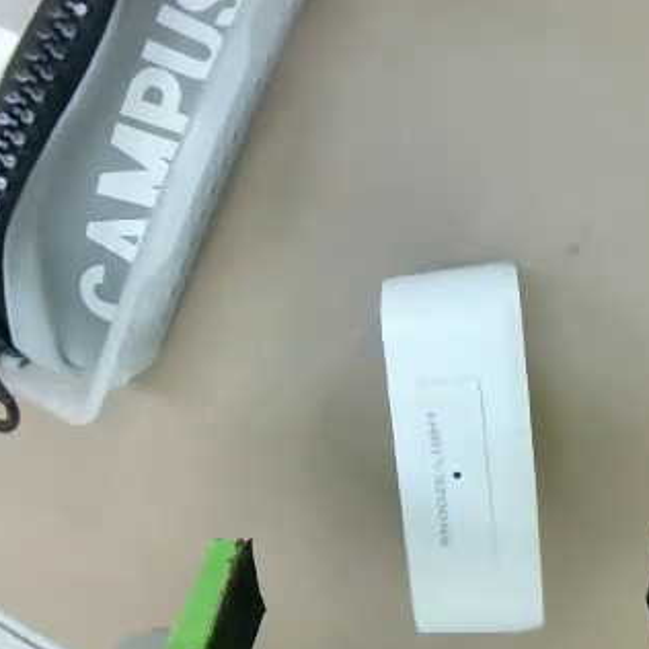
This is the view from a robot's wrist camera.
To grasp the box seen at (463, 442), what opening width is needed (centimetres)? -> Approximately 4.6 centimetres
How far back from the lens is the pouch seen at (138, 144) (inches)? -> Approximately 10.7 inches
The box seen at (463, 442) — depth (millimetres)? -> Approximately 246 millimetres
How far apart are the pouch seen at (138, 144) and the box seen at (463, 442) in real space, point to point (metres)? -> Approximately 0.167 metres
